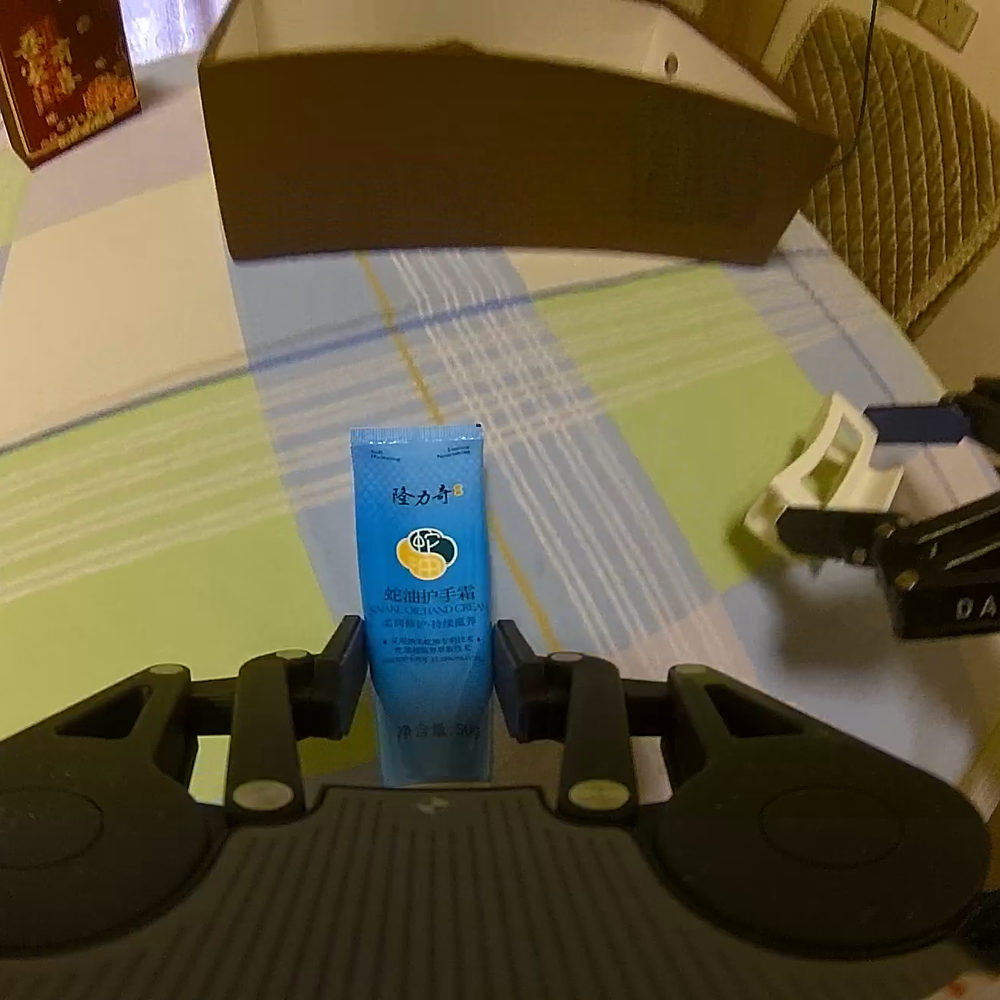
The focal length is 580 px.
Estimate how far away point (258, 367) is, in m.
0.25
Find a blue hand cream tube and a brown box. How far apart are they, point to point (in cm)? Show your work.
Blue hand cream tube: pixel (421, 515), depth ~ 15.6 cm
Brown box: pixel (361, 123), depth ~ 21.3 cm
Offset in the image plane ~ 17.0 cm
Depth offset = 21.3 - 15.6 = 5.7 cm
Straight-line distance = sqrt(offset in the image plane**2 + depth offset**2) = sqrt(17.0**2 + 5.7**2) = 17.9 cm
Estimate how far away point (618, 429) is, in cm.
25.3
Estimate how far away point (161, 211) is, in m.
0.29
